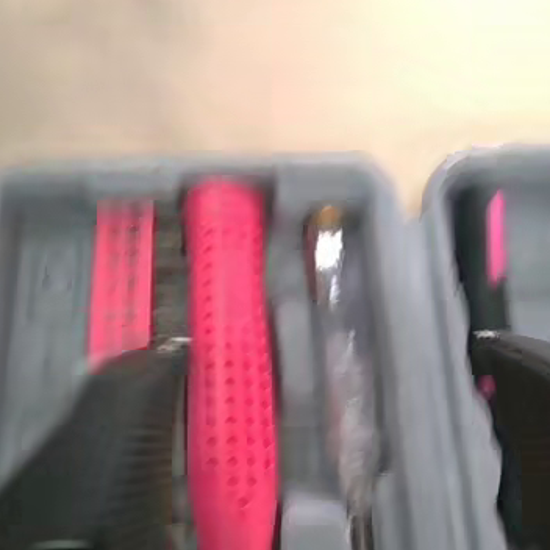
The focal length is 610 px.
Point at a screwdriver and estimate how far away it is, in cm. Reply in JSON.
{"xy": [232, 400], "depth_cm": 15.1}
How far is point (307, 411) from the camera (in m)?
0.157
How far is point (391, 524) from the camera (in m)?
0.143
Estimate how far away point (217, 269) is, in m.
0.163
